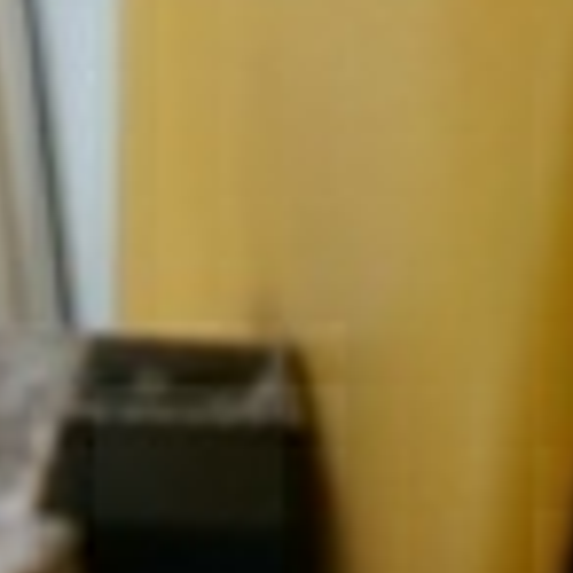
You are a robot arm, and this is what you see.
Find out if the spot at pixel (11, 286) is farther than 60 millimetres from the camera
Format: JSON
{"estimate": true}
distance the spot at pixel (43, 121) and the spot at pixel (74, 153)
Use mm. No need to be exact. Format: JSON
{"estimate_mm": 4}
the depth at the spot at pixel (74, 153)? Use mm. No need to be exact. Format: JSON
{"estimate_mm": 99}
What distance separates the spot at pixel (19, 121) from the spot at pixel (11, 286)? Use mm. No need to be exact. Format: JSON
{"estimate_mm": 14}
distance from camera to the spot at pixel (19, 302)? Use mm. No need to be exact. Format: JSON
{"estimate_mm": 104}
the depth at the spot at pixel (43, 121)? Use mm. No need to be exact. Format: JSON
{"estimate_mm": 100}
